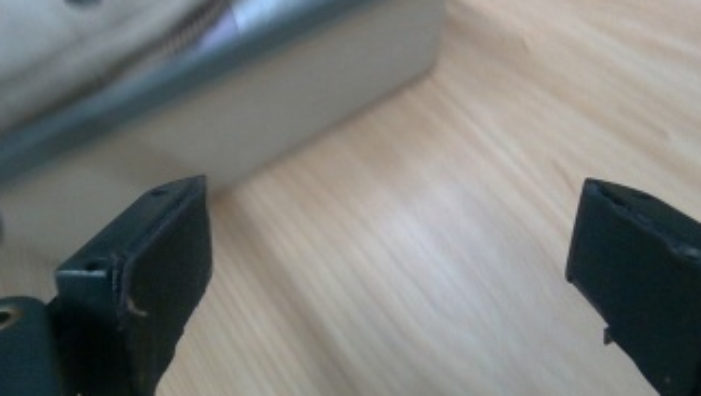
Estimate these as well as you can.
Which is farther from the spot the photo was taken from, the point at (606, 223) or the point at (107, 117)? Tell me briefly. The point at (107, 117), by depth.
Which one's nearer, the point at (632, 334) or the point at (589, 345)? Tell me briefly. Pretty sure it's the point at (632, 334).
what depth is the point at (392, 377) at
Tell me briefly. About 189 mm from the camera.
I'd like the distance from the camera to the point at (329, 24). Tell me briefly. About 197 mm from the camera.
